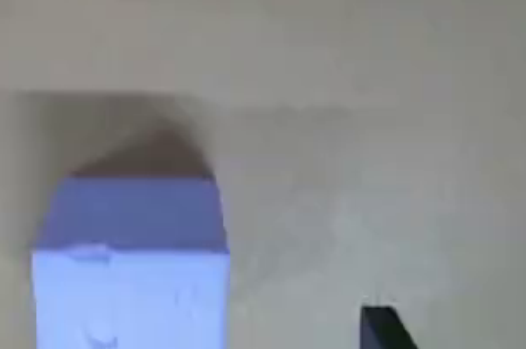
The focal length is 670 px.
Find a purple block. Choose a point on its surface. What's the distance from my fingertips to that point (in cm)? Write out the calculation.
Where the fingertips would meet: at (168, 311), depth ≈ 15.6 cm
Purple block: at (130, 254), depth ≈ 19.7 cm
Forward = object depth - fingertip depth = 19.7 - 15.6 = 4.1 cm
Right of the fingertips ≈ -1.3 cm
Down from the fingertips ≈ -0.2 cm
Distance = sqrt(forward^2 + right^2 + down^2) = sqrt(4.1^2 + (-1.3)^2 + (-0.2)^2) = 4.3 cm
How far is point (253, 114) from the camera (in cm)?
25.2
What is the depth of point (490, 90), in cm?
25.4
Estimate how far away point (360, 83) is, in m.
0.252
